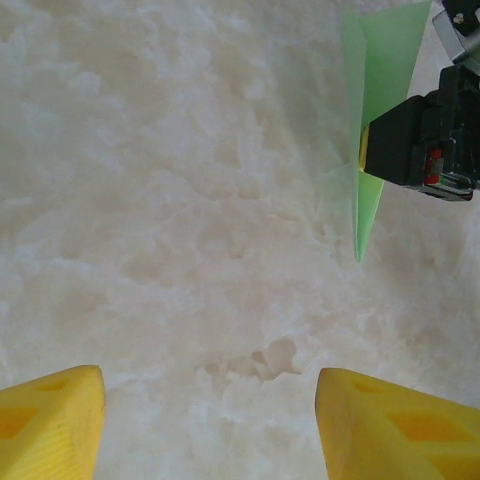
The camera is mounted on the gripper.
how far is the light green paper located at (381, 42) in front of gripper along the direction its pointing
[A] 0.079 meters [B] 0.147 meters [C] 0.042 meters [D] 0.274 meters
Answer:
D
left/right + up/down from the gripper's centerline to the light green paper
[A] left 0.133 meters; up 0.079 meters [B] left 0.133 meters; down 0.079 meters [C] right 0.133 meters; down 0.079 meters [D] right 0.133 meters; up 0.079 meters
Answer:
D
